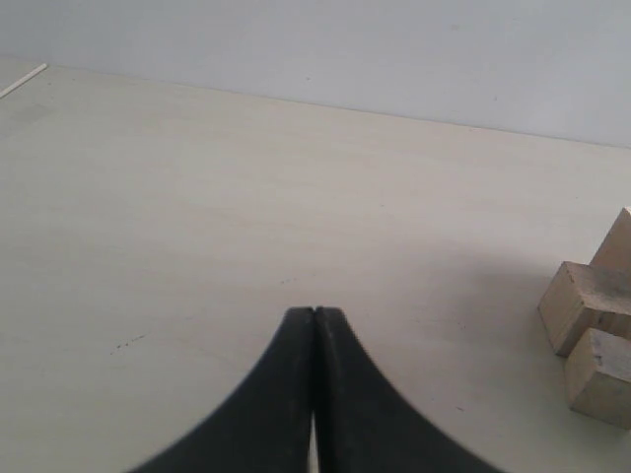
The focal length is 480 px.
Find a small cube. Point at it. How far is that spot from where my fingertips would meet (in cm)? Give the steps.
Where the fingertips would meet: pixel (320, 343), depth ~ 12.0 cm
Small cube: pixel (598, 364), depth ~ 29.9 cm
Forward = object depth - fingertip depth = 29.9 - 12.0 = 17.9 cm
Right of the fingertips ~ 17.2 cm
Down from the fingertips ~ 5.9 cm
Distance = sqrt(forward**2 + right**2 + down**2) = sqrt(17.9**2 + 17.2**2 + 5.9**2) = 25.5 cm
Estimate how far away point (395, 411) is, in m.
0.074
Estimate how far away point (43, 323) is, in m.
0.326
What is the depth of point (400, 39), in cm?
62.6
